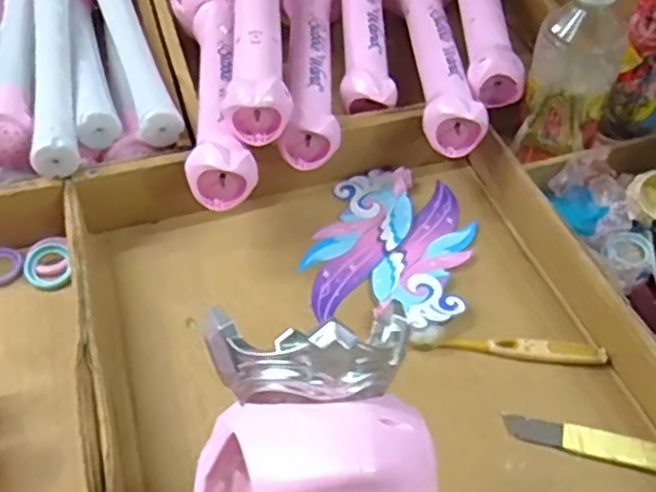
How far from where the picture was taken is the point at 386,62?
0.602m

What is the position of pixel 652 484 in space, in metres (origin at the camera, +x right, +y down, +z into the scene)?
(0.199, 0.146, 0.422)

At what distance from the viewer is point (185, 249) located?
54.7 centimetres

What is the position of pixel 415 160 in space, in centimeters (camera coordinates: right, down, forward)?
(7.9, -7.8, 62.3)

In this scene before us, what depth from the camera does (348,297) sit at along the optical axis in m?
0.518

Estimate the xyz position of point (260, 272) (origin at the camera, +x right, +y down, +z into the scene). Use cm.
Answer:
(-5.3, 2.0, 53.3)

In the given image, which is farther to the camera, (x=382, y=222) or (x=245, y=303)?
(x=382, y=222)

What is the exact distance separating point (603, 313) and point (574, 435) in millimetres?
88

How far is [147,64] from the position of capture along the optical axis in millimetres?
597

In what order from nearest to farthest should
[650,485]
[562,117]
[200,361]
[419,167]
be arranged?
[650,485], [200,361], [562,117], [419,167]

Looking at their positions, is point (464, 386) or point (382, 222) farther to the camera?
point (382, 222)

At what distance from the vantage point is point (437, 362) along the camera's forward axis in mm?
474

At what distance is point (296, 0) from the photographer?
679 millimetres

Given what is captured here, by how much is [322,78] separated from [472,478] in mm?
325

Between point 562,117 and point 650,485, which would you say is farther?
point 562,117

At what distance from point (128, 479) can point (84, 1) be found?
0.500m

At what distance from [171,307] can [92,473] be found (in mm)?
158

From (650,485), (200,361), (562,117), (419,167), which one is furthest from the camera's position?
(419,167)

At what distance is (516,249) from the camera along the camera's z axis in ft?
1.836

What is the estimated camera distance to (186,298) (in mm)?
513

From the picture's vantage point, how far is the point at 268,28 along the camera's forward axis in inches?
21.17

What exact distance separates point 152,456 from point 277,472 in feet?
0.826

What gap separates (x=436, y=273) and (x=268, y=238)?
13.7 centimetres
